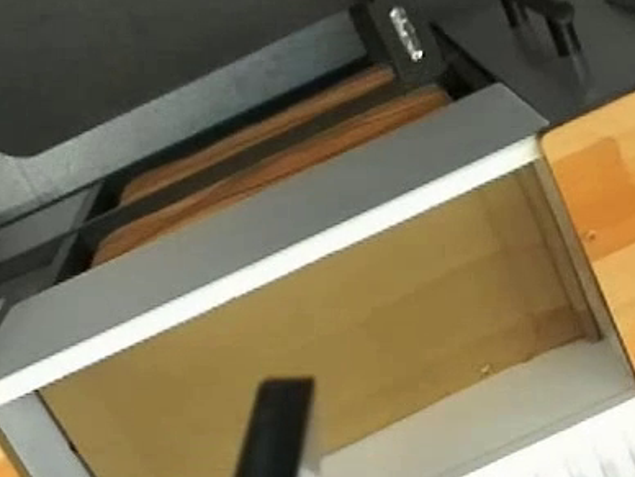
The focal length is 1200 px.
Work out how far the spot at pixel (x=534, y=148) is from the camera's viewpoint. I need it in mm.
632 millimetres

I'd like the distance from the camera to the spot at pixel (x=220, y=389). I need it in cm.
75.8 centimetres

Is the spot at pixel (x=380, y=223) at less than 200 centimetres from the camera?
yes

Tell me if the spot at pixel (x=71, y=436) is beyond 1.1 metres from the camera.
no

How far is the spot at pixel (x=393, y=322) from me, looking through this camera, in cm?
74.6 centimetres

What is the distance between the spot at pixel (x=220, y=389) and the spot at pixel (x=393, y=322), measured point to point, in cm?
11.6 centimetres

